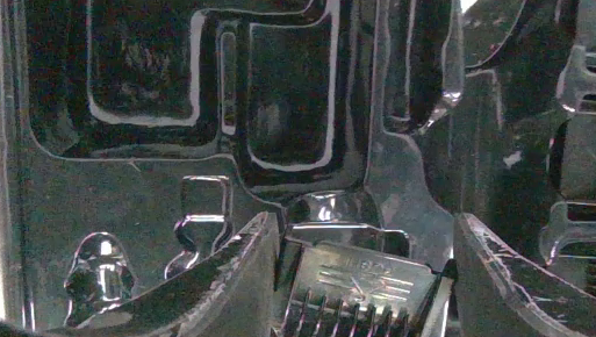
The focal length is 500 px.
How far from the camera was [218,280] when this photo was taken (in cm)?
9.1

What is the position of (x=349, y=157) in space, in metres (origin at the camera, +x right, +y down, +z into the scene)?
(0.018, -0.004, 0.171)

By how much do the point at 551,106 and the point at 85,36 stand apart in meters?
0.164

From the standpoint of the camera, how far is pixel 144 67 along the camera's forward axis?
6.92 inches

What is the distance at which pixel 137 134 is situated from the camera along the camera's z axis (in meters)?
0.175

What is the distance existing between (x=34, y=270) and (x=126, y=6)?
0.087 metres

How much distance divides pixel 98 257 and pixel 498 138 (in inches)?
5.57

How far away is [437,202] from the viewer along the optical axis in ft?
0.562

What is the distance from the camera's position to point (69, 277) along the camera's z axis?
0.515ft

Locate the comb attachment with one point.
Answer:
(351,303)

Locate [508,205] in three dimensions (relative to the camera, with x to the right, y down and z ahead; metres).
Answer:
(0.082, 0.014, 0.186)

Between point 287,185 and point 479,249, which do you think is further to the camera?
point 287,185

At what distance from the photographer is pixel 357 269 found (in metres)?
0.154

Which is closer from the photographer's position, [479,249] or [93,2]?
[479,249]

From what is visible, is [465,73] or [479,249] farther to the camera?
[465,73]

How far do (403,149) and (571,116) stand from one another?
7.1 centimetres

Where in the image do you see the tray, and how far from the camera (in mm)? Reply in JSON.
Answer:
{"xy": [171, 62], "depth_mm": 176}

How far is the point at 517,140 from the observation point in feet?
0.594

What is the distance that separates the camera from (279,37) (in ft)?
0.571
